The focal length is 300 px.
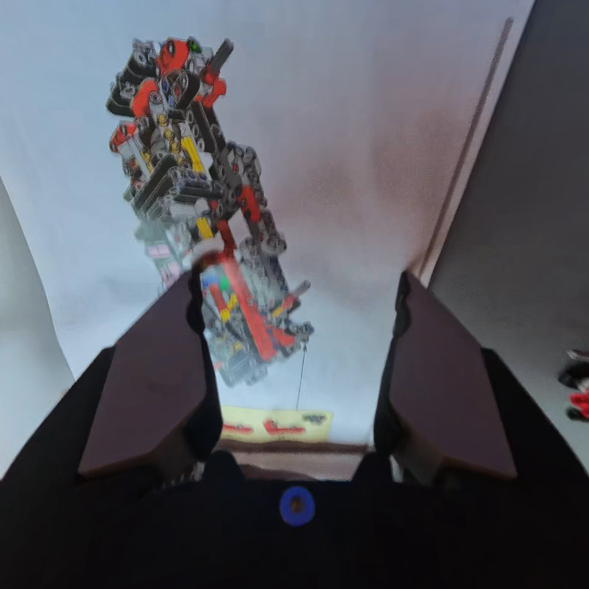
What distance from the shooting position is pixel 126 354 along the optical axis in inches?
3.35

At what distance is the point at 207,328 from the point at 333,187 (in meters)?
0.097

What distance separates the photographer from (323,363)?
0.173 meters

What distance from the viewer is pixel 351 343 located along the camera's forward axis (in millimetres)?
166

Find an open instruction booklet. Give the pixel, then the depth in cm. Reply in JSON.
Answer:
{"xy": [348, 115], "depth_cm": 11.4}

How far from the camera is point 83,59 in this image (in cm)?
10.8

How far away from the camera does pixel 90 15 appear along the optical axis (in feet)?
0.334

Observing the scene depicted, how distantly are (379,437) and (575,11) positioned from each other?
0.153 meters

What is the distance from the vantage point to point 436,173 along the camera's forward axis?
12.3cm

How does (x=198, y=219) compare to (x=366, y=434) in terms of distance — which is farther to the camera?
(x=366, y=434)

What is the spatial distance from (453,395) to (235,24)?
133mm

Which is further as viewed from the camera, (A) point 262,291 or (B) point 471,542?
(A) point 262,291

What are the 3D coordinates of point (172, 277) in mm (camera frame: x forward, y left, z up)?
(149, 60, 9)

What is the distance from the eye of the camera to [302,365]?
173 millimetres

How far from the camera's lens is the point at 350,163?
0.122 metres

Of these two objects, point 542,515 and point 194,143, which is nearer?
point 542,515

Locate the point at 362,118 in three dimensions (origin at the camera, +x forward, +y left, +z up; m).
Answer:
(0.115, -0.026, 0.067)

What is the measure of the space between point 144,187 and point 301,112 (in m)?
0.072
